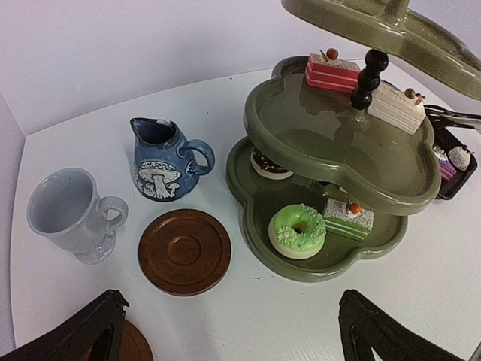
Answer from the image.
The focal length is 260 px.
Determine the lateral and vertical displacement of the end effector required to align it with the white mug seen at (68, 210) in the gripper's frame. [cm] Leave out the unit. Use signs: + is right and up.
(-19.6, -6.1)
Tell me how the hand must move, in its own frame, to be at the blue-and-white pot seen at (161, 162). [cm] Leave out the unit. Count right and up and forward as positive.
(-8.5, -2.5, 21.5)
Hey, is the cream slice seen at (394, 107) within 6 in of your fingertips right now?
no
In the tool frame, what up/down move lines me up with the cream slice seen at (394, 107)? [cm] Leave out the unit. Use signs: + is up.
5.5
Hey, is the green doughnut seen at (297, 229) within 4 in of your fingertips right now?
no
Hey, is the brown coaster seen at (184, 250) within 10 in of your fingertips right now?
yes
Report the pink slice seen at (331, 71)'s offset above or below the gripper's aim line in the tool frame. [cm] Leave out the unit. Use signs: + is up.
8.3
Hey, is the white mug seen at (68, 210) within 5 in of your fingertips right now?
no
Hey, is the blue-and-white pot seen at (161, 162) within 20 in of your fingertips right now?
yes
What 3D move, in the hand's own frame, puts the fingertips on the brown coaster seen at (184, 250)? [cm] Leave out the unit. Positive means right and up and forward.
(-5.6, -11.4, 16.0)
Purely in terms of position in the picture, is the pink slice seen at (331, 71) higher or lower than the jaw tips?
higher
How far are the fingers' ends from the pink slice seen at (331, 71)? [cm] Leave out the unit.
27.3
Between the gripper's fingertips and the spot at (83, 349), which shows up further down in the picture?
the spot at (83, 349)
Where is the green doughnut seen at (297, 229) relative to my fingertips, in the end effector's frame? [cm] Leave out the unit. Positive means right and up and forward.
(7.9, -9.9, 18.1)
